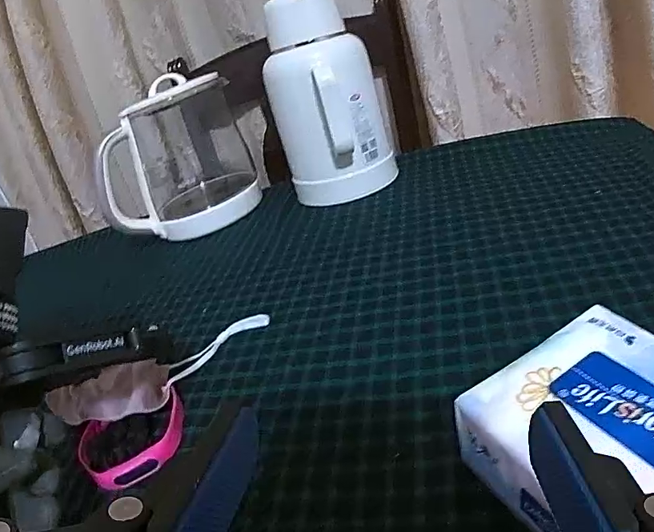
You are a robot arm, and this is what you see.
### i need the depth for the spot at column 567, row 466
Use a full sentence.
The camera sees the spot at column 567, row 466 at a depth of 3.2 inches.

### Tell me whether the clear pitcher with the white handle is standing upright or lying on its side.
Standing upright

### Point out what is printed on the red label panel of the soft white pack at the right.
The large label panel on that white pack is blue, not red, and it has white lettering on it.

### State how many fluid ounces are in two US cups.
16 fluid ounces

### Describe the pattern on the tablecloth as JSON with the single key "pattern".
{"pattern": "grid of thin checked lines"}

